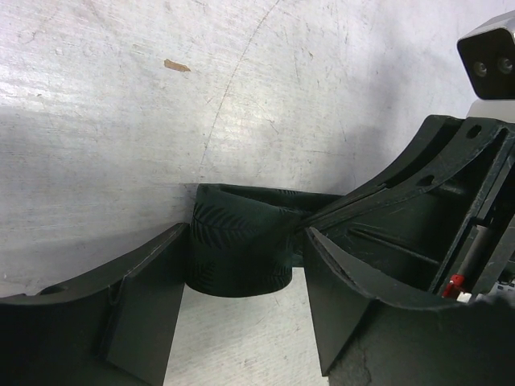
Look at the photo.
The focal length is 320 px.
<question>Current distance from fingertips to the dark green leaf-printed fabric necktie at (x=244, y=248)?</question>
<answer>12 millimeters</answer>
